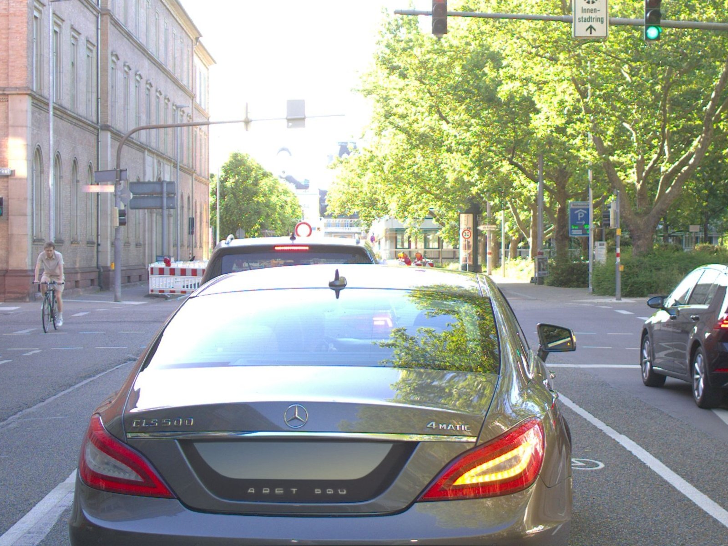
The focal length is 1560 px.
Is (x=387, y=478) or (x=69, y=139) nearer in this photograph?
(x=387, y=478)

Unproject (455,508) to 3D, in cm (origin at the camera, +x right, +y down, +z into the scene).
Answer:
(30, 76, 509)

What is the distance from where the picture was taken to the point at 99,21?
53896 millimetres

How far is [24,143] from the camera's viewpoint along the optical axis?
145ft

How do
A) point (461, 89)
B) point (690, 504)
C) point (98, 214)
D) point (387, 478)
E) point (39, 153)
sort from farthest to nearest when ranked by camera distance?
1. point (461, 89)
2. point (98, 214)
3. point (39, 153)
4. point (690, 504)
5. point (387, 478)

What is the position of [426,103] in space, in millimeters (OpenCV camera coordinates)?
(2880, -7779, 71793)

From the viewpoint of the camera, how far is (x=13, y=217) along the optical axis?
44.4m

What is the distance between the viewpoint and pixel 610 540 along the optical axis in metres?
8.24

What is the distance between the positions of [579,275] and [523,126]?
6857 millimetres

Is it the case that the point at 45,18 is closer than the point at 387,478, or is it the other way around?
the point at 387,478

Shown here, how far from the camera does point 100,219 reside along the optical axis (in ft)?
177

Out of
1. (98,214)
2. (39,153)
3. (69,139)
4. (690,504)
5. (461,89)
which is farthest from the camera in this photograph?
(461,89)

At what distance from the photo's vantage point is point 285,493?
5.22 m

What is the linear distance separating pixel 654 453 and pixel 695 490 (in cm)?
179

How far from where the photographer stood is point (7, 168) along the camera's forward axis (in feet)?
144

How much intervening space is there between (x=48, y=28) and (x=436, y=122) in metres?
31.1

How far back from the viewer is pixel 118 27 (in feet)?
186

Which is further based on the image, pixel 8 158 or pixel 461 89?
pixel 461 89

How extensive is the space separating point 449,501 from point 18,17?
41.5m

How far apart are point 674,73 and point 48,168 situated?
1864 cm

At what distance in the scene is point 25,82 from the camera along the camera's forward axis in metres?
44.2

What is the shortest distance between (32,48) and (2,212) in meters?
4.73

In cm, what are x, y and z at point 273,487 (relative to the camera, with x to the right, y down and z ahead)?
(-30, 71, 520)
